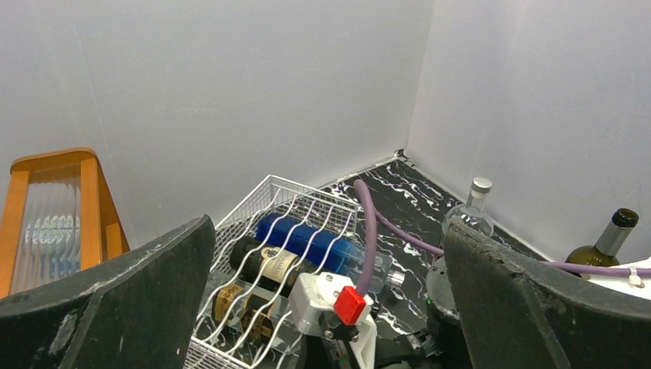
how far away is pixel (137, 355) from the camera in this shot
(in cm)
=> Close to 9.3 centimetres.
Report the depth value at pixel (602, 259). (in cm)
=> Roughly 56.8 centimetres.
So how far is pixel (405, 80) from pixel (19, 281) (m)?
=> 0.916 metres
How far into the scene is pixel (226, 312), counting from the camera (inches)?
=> It's about 23.4 inches away.
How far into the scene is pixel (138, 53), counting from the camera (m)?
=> It's 0.645 metres away.
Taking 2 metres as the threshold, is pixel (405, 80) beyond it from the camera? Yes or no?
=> no
